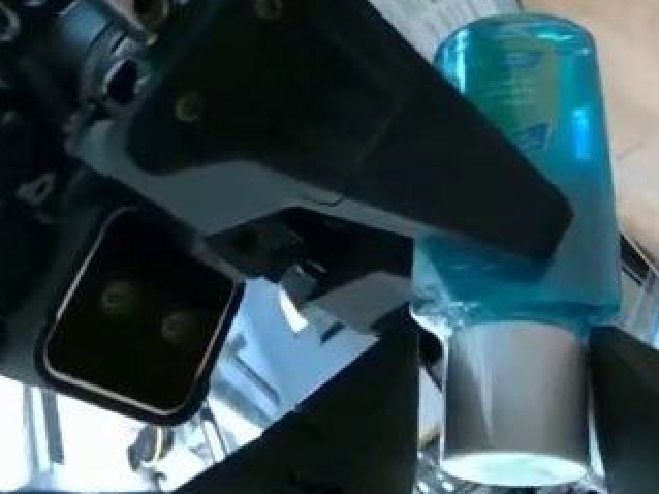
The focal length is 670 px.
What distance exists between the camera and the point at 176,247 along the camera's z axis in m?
0.180

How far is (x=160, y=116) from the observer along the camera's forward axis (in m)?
0.124

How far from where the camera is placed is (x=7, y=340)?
163 millimetres

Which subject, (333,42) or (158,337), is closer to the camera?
(333,42)

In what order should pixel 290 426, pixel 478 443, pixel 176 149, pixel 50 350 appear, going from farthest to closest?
pixel 50 350 → pixel 176 149 → pixel 478 443 → pixel 290 426

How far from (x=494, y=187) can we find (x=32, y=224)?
11.5 centimetres

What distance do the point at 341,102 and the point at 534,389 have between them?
0.061 metres

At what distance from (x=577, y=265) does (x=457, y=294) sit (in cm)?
2.0

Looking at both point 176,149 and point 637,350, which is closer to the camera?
point 637,350

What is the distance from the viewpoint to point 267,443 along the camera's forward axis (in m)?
0.069

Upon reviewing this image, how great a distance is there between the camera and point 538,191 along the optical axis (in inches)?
4.00

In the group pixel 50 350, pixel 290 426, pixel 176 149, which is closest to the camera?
pixel 290 426

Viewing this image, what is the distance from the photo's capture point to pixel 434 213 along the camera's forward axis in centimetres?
10.7

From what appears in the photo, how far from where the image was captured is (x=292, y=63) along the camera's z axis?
130 millimetres

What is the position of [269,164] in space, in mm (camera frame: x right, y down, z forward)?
(-10, -15, 122)

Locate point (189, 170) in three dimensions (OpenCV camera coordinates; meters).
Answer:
(-0.025, -0.014, 0.126)

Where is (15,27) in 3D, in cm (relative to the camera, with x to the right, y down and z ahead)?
(-5.7, -4.1, 13.3)

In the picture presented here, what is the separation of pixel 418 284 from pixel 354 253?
6.0 cm

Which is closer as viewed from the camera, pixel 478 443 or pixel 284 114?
pixel 478 443

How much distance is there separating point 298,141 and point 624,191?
0.405 metres

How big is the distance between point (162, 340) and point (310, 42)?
0.088 meters

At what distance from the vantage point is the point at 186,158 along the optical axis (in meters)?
0.127

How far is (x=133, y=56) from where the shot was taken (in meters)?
0.133
